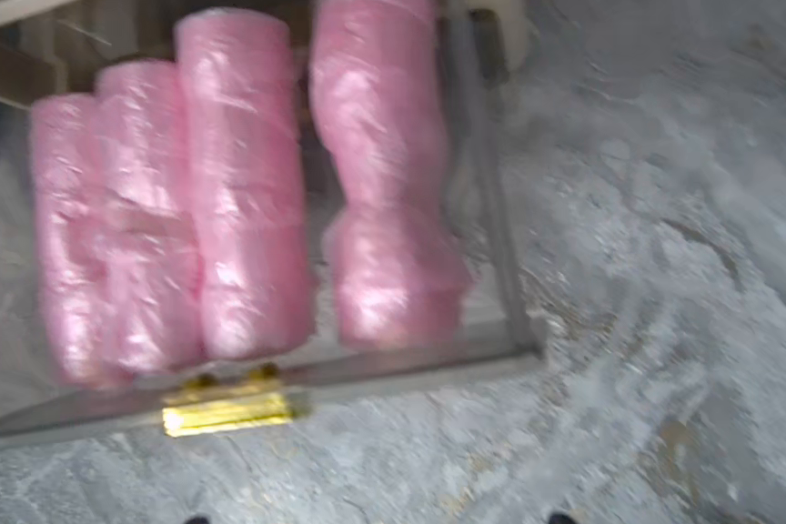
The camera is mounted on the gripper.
**Question:** Does the pink roll at <236, 60> need moving right or left to be centred horizontally in the frame? Return JSON.
**Answer:** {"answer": "right"}

**Question:** Compared with 5 centimetres, is the pink roll at <236, 60> narrower? Return JSON.
**Answer:** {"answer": true}

